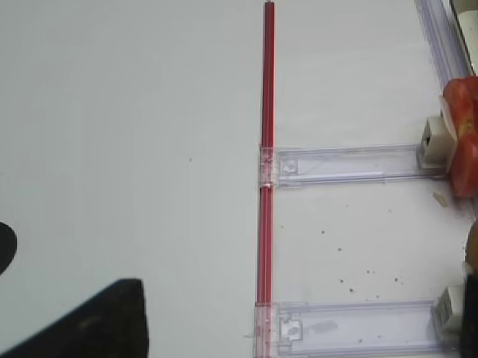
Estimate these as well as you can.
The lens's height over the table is 329mm.
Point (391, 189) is 0mm above the table.
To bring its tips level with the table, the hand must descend 212mm.
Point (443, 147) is 32mm above the table.
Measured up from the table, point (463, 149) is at 50mm.
